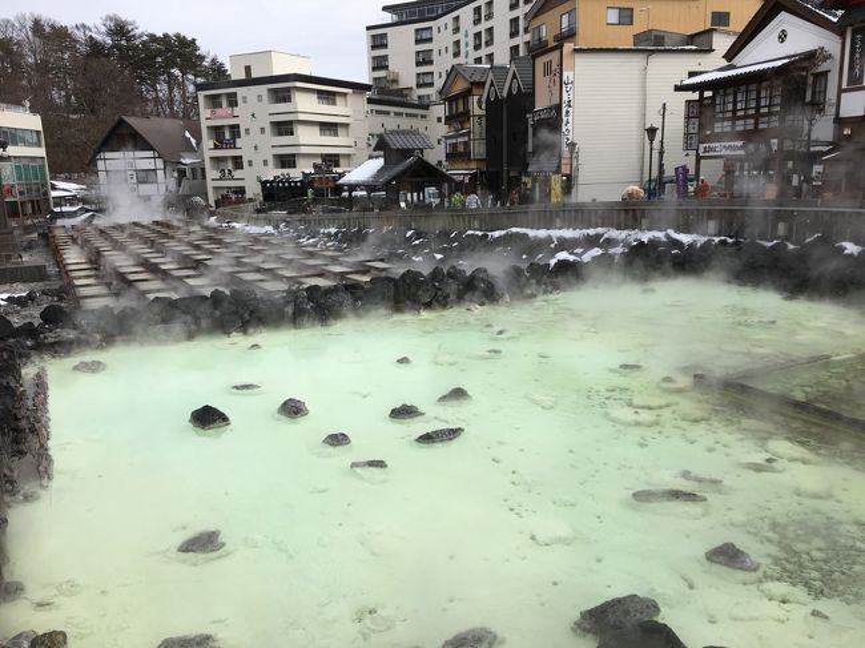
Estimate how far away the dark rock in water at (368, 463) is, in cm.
528.9
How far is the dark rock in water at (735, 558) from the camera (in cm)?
381.8
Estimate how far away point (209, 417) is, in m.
6.30
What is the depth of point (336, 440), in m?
5.77
